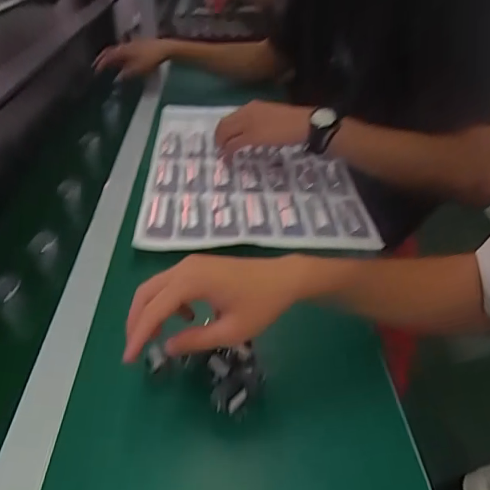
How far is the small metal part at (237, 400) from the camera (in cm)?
38.3
